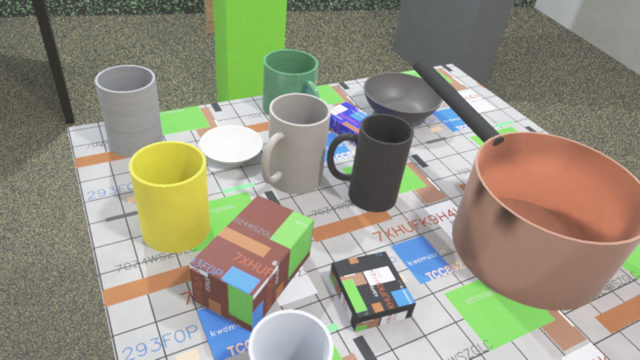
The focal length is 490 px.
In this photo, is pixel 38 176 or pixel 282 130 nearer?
pixel 282 130

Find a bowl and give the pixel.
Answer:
[231, 144]

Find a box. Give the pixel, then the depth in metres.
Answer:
(371, 291), 0.534 metres

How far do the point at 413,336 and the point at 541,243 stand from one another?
16.5 centimetres

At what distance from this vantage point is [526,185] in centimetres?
69.8

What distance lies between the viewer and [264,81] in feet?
2.63

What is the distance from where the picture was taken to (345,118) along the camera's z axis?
801mm

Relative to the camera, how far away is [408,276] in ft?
1.94

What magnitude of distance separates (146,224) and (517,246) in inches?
16.19

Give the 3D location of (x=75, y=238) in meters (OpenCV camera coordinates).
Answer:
(-0.748, 0.178, 1.513)

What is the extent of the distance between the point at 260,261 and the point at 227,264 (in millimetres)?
33

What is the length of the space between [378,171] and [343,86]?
349 mm

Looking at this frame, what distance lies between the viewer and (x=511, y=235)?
1.746ft

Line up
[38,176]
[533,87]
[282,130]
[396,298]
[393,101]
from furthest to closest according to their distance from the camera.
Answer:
[533,87], [38,176], [393,101], [282,130], [396,298]

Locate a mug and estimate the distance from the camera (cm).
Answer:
(129, 108), 66.2 cm

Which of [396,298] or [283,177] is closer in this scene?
[396,298]

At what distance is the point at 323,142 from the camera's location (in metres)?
0.65

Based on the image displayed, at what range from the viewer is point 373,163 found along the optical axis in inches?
24.45

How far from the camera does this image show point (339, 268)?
0.55 m

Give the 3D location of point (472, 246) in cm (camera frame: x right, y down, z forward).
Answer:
(18.2, 7.9, 59.0)
